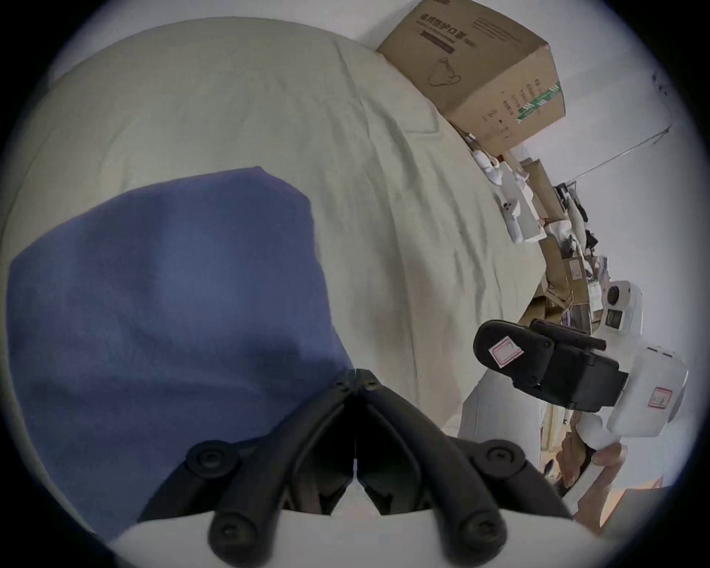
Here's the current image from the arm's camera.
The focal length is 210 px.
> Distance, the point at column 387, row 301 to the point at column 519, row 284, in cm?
The segment joining the point at column 387, row 301 and the point at column 519, row 284 has a length of 38.2 cm.
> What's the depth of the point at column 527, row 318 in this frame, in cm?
The distance from the camera to the point at column 527, row 318 is 88.3 cm.
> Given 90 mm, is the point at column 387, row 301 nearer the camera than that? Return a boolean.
False
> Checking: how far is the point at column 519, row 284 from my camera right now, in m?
From the lens, the point at column 519, row 284 is about 0.360 m away.
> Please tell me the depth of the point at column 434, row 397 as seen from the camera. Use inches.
The camera sees the point at column 434, row 397 at a depth of 6.2 in.
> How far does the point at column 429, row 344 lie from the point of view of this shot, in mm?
The point at column 429, row 344 has a depth from the camera of 170 mm.
